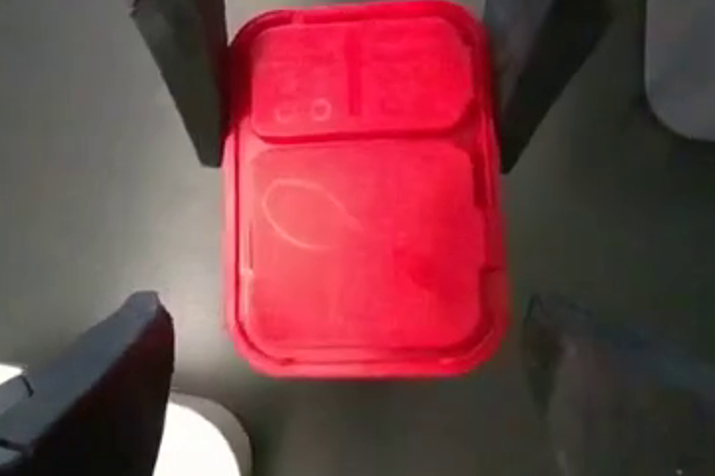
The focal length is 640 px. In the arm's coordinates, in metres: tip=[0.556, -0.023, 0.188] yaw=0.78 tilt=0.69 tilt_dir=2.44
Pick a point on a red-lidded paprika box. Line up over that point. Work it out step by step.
Red-lidded paprika box: at (364, 188)
Spot straight below the gripper: (345, 325)
Offset right in the picture ≈ 0.004 m
Offset up in the picture ≈ 0.023 m
Picture right, in the arm's axes = (cos(yaw), sin(yaw)) = (cos(0.78), sin(0.78)) = (0.711, 0.703)
Picture up, in the arm's axes = (-sin(yaw), cos(yaw)) = (-0.703, 0.711)
Move = offset right × picture right + offset up × picture up = 0.004 × (0.711, 0.703) + 0.023 × (-0.703, 0.711) = (-0.013, 0.019) m
New position = tip + move = (0.556, -0.023) + (-0.013, 0.019) = (0.543, -0.004) m
Length of the move = √((-0.013)² + 0.019²) = 0.023 m
Lined up already (within 0.02 m)? 0.023 ≥ 0.02, so no
